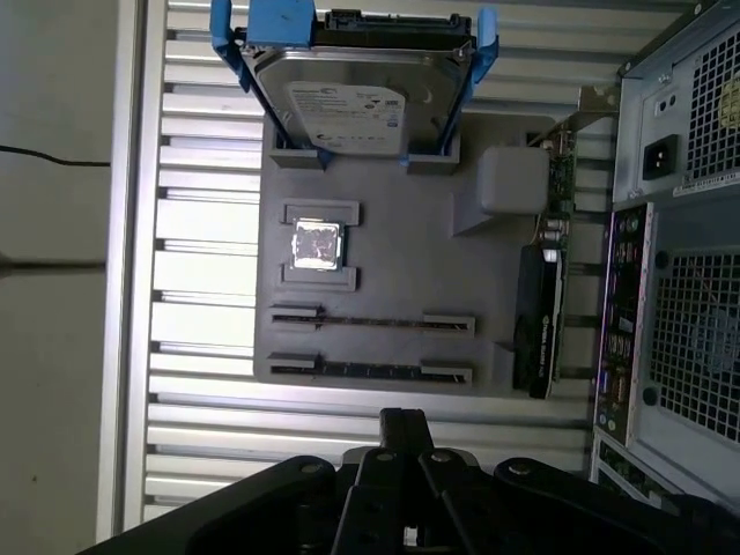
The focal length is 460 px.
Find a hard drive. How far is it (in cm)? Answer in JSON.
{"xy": [353, 83], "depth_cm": 21.3}
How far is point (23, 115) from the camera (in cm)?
114.9
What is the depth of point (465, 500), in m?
0.089
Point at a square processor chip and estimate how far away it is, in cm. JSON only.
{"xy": [317, 239], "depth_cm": 32.5}
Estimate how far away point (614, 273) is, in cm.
32.1
